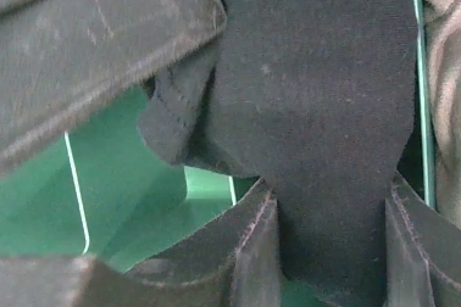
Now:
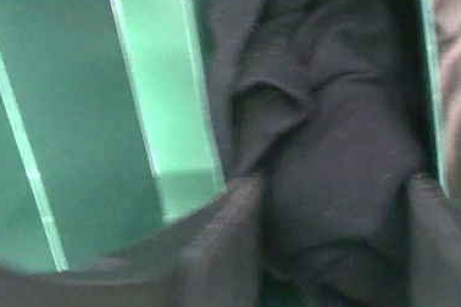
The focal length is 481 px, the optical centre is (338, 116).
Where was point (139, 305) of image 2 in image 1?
on the gripper
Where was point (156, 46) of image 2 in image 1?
hidden
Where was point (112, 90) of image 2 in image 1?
hidden
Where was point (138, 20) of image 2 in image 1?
hidden
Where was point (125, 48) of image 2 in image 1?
hidden
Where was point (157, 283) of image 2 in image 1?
on the gripper
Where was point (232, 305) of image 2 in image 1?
on the gripper
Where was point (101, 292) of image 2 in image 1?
on the gripper
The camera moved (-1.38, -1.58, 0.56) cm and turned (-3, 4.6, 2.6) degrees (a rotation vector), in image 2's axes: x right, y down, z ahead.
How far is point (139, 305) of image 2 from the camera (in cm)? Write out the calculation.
Same point in image 1: it moves with the camera, so can't triangulate
Depth ≈ 5.4 cm
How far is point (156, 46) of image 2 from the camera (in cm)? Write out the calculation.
Same point in image 1: hidden, so can't triangulate
Depth ≈ 19.6 cm
